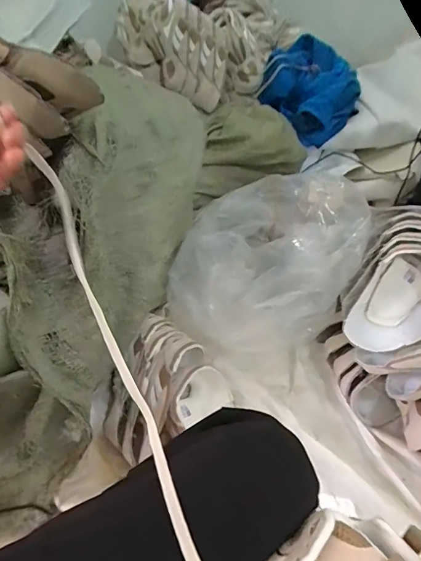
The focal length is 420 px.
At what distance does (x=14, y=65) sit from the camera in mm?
459

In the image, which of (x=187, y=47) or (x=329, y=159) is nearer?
(x=187, y=47)

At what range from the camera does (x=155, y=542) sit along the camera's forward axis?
0.324 meters

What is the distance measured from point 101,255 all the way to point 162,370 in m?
0.222

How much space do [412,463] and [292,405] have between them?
0.702 feet

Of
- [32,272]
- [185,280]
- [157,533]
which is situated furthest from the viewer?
[185,280]

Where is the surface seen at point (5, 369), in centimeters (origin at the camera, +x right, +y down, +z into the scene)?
(-27.8, 12.1, 56.4)

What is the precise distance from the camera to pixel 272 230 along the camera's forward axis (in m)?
0.921

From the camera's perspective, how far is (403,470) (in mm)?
720

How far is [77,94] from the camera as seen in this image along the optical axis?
47.2 cm

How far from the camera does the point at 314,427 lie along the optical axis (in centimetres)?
76.4

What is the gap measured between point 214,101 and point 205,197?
12.81 inches

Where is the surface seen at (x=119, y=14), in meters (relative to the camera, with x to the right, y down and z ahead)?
(-0.249, -0.726, 1.135)

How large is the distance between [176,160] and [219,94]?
2.092ft

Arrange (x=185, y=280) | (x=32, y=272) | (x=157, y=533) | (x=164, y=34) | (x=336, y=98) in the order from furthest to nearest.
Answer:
1. (x=336, y=98)
2. (x=164, y=34)
3. (x=185, y=280)
4. (x=32, y=272)
5. (x=157, y=533)

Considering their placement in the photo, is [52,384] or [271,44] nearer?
[52,384]

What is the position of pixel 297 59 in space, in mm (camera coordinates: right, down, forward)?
(271, -687, 1296)

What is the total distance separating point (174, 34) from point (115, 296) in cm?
80.8

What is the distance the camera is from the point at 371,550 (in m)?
0.293

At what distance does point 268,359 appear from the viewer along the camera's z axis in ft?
2.515

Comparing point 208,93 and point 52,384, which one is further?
point 208,93

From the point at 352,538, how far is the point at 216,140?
891 mm

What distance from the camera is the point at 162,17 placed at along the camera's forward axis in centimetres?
109.1
